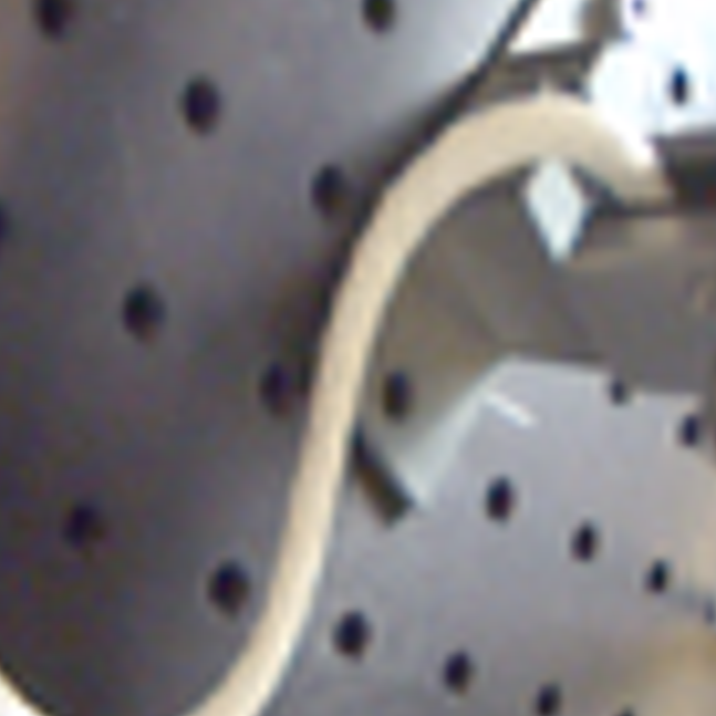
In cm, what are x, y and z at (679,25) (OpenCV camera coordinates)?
(6.7, -5.1, 21.6)

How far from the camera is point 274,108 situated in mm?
163

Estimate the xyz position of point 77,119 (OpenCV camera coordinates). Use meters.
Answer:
(-0.039, -0.024, 0.145)

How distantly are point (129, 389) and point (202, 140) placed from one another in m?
0.029

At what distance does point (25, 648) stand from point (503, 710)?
3.61 inches

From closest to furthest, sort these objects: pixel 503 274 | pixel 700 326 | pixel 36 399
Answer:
pixel 700 326 → pixel 36 399 → pixel 503 274

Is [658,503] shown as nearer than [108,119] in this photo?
No

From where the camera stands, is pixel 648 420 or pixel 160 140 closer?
pixel 160 140

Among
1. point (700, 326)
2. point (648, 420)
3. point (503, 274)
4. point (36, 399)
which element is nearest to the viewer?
point (700, 326)

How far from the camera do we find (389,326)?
0.570ft

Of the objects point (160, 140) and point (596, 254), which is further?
point (160, 140)

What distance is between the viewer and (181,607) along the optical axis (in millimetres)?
159

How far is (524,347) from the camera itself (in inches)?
7.18

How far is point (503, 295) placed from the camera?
17.7 cm

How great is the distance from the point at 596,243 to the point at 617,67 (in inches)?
1.75

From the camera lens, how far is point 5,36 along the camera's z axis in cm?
13.9

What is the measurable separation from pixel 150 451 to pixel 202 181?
0.099 feet

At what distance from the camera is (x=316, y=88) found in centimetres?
16.7

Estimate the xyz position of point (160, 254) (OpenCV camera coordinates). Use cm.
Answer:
(-2.8, -1.1, 15.4)

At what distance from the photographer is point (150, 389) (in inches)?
6.08

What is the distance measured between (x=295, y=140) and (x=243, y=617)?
0.056 metres

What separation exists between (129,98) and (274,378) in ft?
0.139

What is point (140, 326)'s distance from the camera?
16.2cm
